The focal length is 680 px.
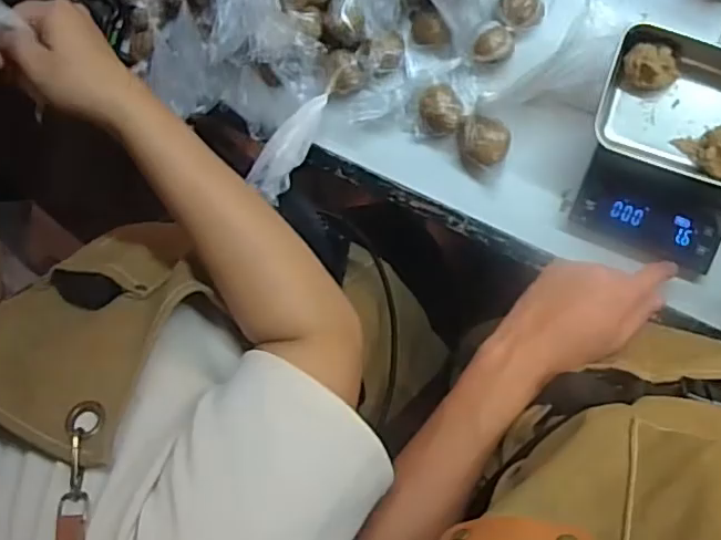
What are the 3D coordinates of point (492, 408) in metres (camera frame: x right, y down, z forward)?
(0.088, 0.095, 0.453)

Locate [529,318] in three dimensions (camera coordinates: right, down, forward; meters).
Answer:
(0.121, 0.035, 0.478)

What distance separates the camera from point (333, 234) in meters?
0.608

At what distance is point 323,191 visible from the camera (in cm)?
148.5

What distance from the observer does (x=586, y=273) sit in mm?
485

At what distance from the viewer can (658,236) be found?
0.527 m

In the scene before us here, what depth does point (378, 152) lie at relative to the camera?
23.98 inches

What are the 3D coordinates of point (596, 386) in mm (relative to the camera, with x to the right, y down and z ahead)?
(155, 79, 431)

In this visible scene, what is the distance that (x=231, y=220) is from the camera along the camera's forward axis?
38.9 centimetres

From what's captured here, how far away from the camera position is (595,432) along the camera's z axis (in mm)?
333

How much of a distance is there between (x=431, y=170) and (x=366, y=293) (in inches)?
5.26

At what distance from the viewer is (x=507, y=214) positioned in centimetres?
57.9

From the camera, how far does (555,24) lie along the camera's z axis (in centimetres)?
53.9
